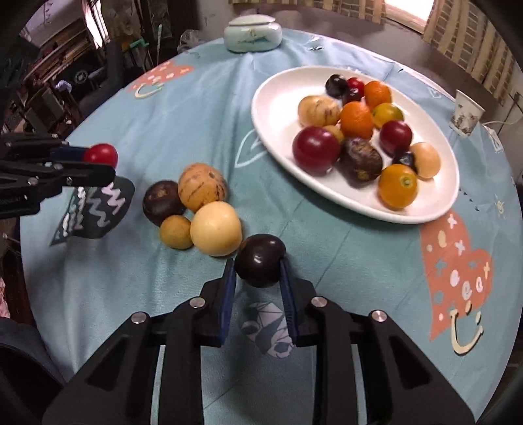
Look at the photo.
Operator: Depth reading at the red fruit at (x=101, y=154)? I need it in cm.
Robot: 11.2
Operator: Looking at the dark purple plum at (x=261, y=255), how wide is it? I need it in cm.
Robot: 2.7
